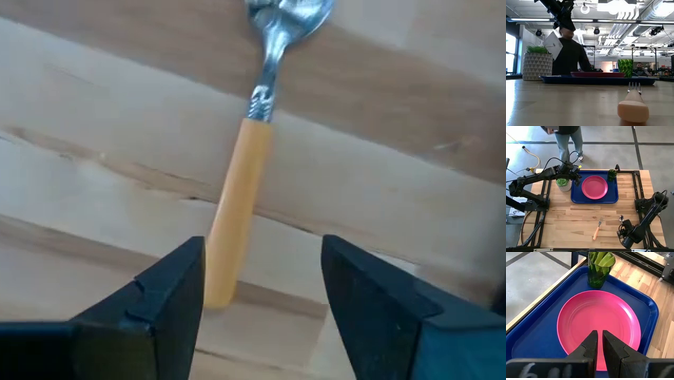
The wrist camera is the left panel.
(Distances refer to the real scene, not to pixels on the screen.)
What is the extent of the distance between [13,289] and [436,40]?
249 millimetres

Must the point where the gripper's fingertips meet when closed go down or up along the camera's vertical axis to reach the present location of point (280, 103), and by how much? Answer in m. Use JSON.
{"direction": "up", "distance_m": 0.061}

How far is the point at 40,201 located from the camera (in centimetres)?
16.5

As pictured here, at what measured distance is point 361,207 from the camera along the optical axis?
0.602ft

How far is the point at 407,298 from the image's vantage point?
68 mm

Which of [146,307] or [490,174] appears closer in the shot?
[146,307]

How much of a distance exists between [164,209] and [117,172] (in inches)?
1.15

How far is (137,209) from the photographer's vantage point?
17.1 centimetres

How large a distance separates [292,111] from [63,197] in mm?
121

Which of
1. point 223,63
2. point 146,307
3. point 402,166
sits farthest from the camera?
point 402,166

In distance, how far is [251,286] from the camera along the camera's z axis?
0.611 ft

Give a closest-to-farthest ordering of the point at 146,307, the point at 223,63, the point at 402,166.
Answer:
the point at 146,307
the point at 223,63
the point at 402,166

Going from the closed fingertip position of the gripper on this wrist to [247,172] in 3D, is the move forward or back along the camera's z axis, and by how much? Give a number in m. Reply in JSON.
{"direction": "forward", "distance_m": 0.060}

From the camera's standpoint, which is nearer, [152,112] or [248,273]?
[152,112]

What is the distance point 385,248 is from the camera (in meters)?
0.190

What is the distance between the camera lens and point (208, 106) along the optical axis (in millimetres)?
164

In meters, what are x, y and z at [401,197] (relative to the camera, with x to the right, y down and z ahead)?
(0.078, 0.004, 0.185)

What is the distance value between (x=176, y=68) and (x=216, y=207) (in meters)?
0.070

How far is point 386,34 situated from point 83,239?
18.1 centimetres

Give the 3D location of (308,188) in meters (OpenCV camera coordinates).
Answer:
(0.028, -0.001, 0.178)

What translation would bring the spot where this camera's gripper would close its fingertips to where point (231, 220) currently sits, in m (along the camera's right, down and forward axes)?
(-0.016, -0.003, 0.066)

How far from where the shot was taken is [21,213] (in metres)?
0.165

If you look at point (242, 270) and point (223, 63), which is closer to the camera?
point (223, 63)

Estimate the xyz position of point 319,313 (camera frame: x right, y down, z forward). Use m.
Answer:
(0.037, 0.069, 0.194)

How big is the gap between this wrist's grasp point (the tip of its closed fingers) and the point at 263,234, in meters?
0.071

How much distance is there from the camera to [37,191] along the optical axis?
0.163 m

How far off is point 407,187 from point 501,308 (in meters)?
0.092
